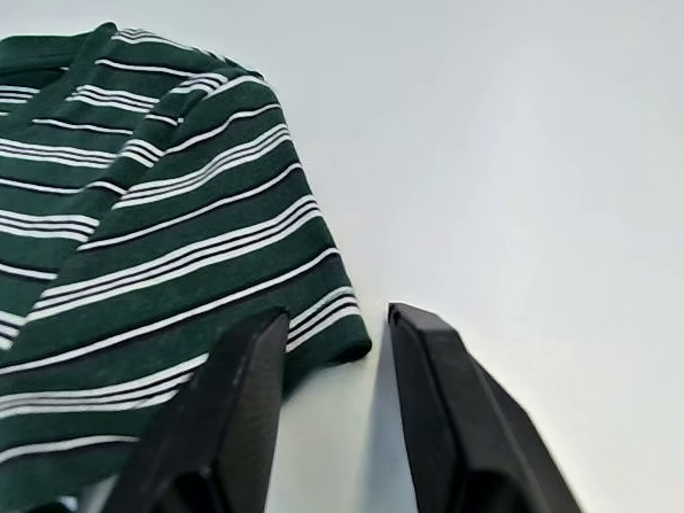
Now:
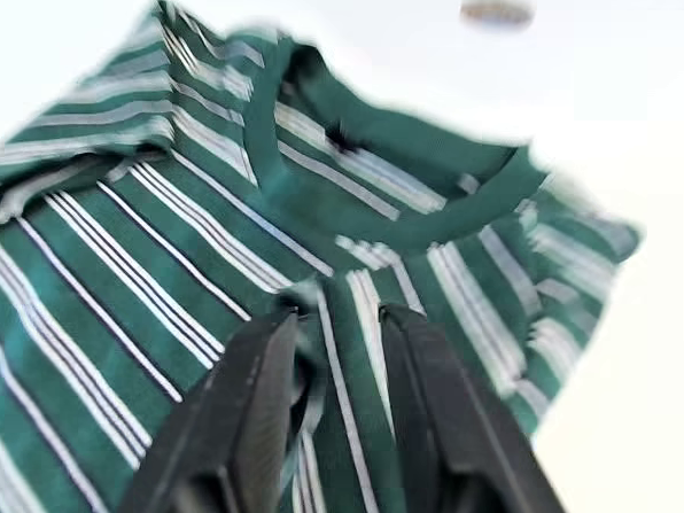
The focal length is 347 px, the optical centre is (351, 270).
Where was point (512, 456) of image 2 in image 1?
on the gripper
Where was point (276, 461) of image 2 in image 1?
on the gripper
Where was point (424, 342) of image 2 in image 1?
on the gripper
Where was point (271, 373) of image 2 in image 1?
on the gripper
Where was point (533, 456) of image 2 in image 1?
on the gripper
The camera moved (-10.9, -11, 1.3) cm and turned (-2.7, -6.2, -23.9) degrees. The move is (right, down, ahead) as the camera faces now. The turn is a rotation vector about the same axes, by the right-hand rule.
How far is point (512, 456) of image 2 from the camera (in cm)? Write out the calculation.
Match in image 1: it moves with the camera, so can't triangulate
Depth by eye ≈ 5.6 cm
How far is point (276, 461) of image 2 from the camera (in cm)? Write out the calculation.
Match in image 1: it moves with the camera, so can't triangulate
Depth by eye ≈ 7.1 cm
